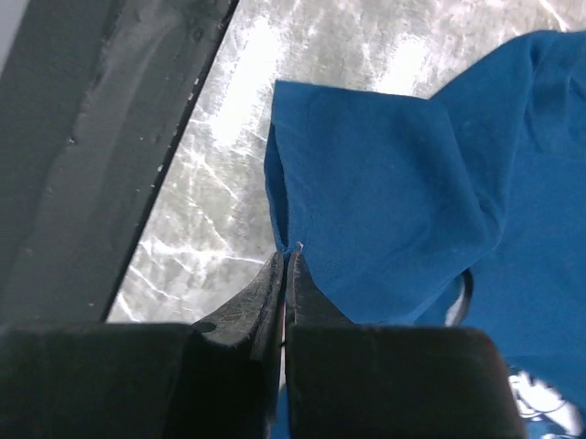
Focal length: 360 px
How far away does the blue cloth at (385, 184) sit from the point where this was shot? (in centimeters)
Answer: 24.3 centimeters.
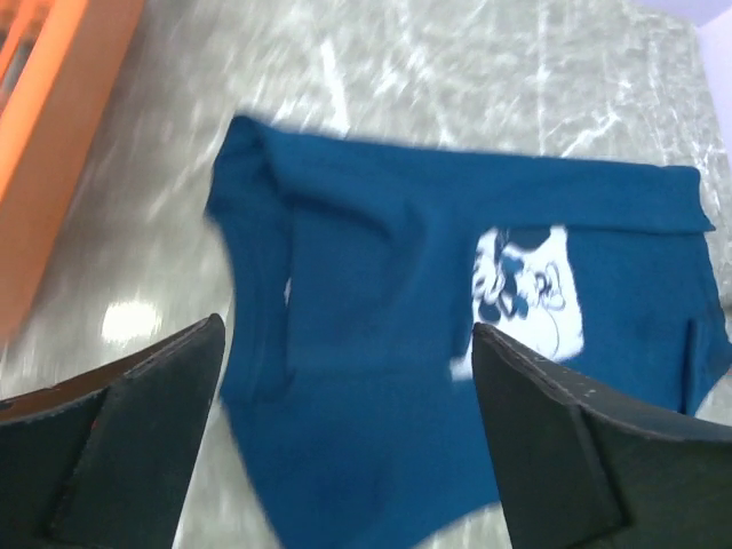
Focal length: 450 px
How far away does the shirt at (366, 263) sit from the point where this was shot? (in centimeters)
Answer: 37.0 centimeters.
